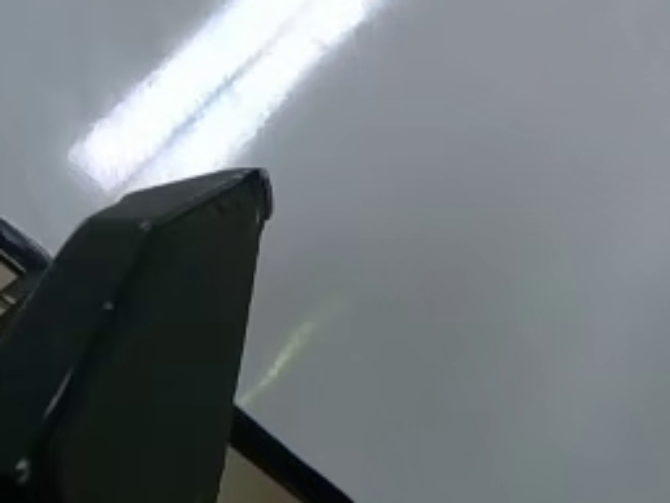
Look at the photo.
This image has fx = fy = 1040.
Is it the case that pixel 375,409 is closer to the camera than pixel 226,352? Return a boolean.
false

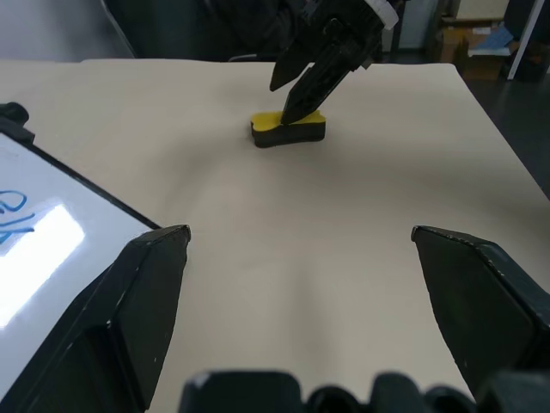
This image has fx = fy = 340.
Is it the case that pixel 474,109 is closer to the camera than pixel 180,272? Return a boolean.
false

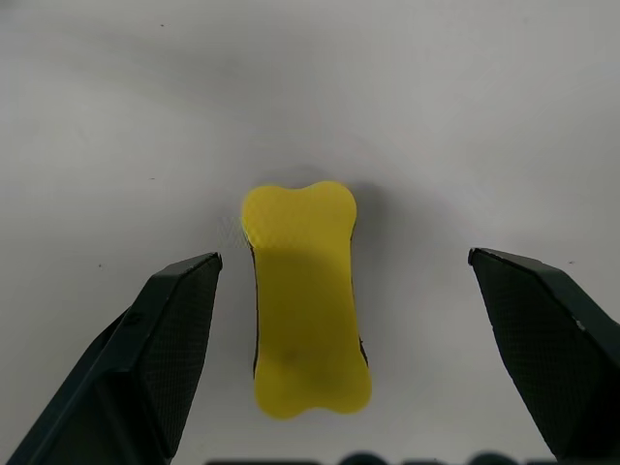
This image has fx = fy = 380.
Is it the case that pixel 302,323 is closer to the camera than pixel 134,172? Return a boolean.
true

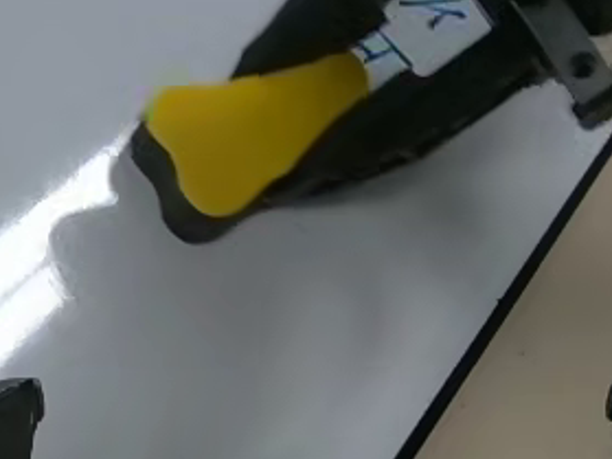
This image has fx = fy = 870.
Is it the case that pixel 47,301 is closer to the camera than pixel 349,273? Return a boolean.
true

